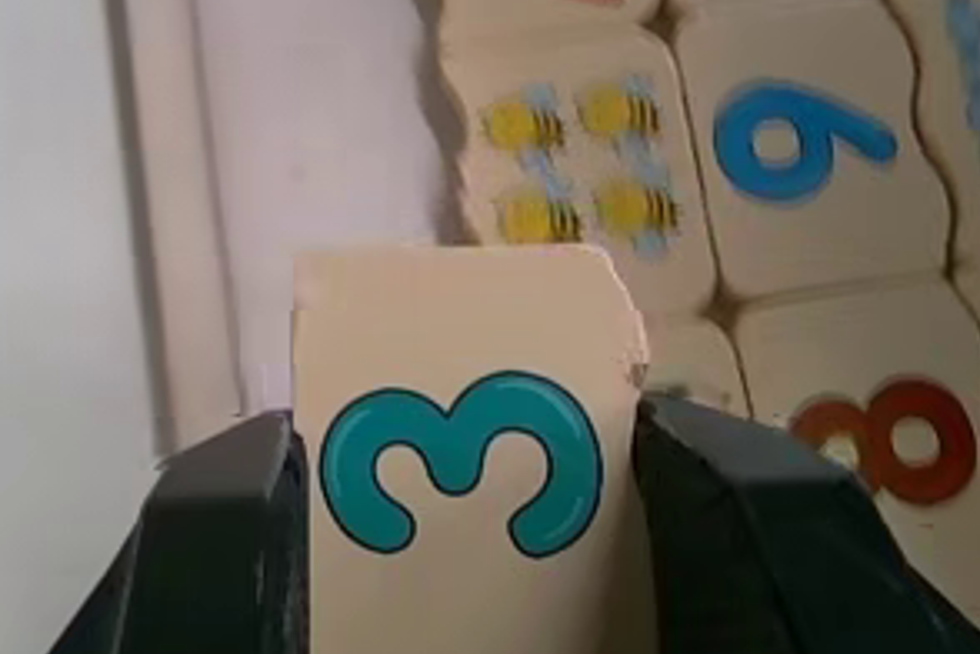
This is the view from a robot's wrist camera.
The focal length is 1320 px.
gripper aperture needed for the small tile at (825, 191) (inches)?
1.0 inches
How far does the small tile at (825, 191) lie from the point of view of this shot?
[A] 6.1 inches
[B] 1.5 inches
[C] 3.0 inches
[A]
